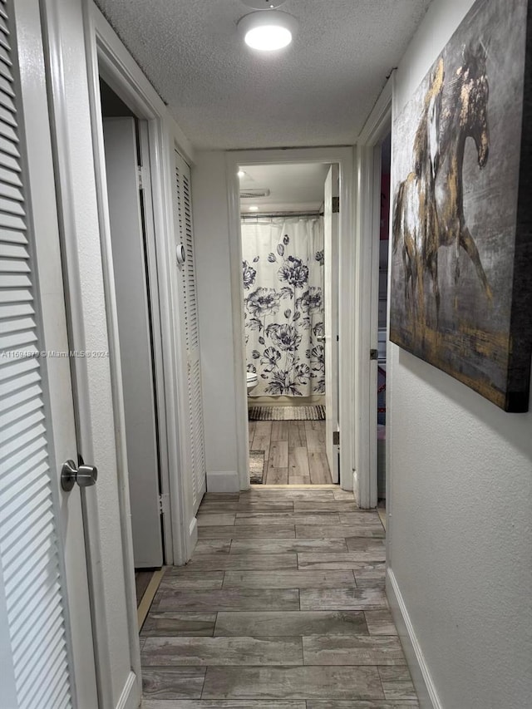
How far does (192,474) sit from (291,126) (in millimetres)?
1916

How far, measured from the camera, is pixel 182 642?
180 centimetres

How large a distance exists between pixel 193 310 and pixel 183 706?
1.90 m

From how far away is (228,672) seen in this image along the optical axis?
5.40 ft

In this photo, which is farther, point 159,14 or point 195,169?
point 195,169

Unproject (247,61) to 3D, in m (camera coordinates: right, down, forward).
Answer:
(-0.06, -1.01, 1.60)

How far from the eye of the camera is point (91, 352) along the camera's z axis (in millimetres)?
1233

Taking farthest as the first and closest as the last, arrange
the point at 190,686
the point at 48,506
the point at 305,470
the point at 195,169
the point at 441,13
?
the point at 305,470, the point at 195,169, the point at 190,686, the point at 441,13, the point at 48,506

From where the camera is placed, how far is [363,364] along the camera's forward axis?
272 cm

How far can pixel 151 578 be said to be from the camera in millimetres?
2186

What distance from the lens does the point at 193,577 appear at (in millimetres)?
2189

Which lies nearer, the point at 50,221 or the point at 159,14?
the point at 50,221

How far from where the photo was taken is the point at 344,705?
1.50 meters

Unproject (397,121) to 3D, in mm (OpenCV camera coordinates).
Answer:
(464, -820, 1633)

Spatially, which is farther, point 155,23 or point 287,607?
point 287,607

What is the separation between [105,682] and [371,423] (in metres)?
1.91

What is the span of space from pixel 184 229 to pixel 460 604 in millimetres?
2147

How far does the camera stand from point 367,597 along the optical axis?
2018 mm

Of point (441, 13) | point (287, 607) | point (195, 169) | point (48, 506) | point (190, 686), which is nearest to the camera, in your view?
point (48, 506)

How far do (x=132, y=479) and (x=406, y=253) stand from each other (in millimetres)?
1576

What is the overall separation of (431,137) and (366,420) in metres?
1.85

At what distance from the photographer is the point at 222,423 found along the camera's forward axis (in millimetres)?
3037

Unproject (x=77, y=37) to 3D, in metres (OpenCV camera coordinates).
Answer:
(-0.47, -0.79, 1.16)
